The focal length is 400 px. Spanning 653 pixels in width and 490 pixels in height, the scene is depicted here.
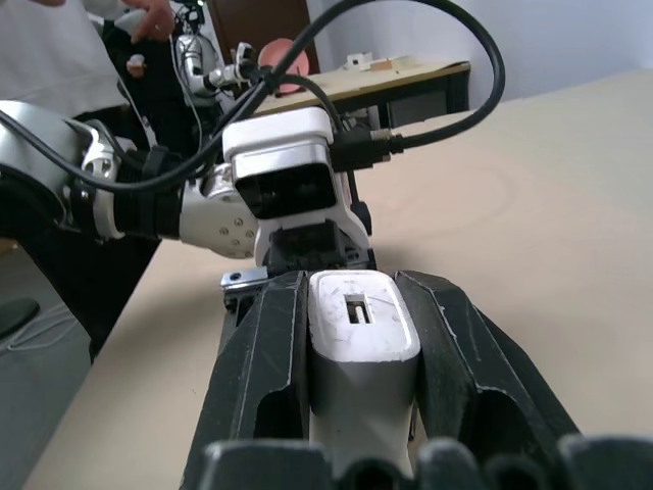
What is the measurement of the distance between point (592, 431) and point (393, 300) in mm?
140

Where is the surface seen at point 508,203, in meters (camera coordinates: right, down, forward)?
(0.175, -0.038, 0.374)

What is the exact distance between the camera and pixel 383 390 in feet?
0.246

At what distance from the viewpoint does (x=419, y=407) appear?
0.077 meters

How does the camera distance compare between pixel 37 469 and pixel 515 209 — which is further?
pixel 515 209

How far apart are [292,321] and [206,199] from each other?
0.683 ft

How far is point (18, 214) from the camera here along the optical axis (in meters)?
0.237

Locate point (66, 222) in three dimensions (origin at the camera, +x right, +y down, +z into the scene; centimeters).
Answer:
(-16.3, -1.5, 25.6)

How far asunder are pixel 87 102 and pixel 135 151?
28.32 inches

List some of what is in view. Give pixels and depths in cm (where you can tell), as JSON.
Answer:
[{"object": "person", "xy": [61, 46]}, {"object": "small white rectangular plastic charger", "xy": [359, 342], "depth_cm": 7.6}]

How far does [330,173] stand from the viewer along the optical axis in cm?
17.7

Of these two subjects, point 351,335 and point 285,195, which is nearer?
point 351,335

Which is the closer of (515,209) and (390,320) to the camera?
(390,320)

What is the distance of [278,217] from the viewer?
207 millimetres

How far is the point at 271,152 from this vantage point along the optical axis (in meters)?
0.169

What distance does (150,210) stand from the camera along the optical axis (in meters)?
0.263

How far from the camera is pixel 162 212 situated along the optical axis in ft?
0.869

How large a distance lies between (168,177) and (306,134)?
0.288ft
